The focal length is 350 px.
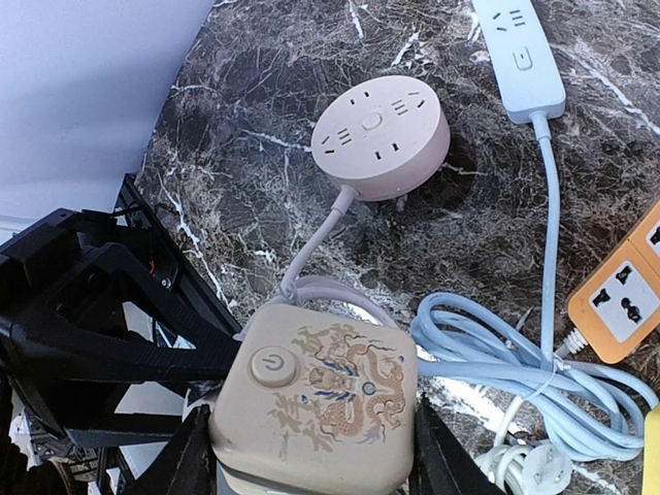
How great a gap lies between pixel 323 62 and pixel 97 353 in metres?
0.331

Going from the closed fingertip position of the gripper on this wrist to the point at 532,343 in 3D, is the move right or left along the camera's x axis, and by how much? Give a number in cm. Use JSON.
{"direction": "right", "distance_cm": 12.5}

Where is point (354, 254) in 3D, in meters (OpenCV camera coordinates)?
(0.027, 0.004, 0.289)

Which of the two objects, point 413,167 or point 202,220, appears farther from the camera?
point 202,220

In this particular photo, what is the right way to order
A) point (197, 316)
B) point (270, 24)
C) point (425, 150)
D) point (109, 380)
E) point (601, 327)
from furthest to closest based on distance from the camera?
point (270, 24) → point (425, 150) → point (601, 327) → point (197, 316) → point (109, 380)

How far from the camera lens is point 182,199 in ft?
1.516

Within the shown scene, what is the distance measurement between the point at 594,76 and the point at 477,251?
157 millimetres

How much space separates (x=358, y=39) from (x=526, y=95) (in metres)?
0.183

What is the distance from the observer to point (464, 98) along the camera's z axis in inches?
9.36

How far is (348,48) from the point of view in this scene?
309 millimetres

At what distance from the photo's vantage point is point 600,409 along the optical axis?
0.161 m

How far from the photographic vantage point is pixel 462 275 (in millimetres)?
233

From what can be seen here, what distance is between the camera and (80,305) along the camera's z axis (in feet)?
0.379

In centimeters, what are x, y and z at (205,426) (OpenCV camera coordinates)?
(-3.1, 4.7, 8.3)

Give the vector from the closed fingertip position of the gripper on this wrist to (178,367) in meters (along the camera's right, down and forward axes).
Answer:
(-0.047, -0.013, 0.012)

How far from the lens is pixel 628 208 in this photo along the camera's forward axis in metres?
0.164

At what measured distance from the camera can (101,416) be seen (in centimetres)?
12.2

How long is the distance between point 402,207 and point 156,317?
0.196 metres

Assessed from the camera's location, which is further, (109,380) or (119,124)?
(119,124)

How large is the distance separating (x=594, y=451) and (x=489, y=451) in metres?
0.140

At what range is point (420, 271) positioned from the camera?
0.252 meters

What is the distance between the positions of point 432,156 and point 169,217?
0.395 meters

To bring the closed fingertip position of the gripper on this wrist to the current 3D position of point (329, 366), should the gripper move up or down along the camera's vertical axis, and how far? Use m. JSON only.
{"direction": "up", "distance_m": 0.018}

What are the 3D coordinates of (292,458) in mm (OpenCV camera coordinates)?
(-7, 52, 77)

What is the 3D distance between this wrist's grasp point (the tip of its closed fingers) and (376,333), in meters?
0.034

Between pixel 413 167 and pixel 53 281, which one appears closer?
pixel 53 281

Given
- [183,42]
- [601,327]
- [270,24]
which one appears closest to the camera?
[601,327]
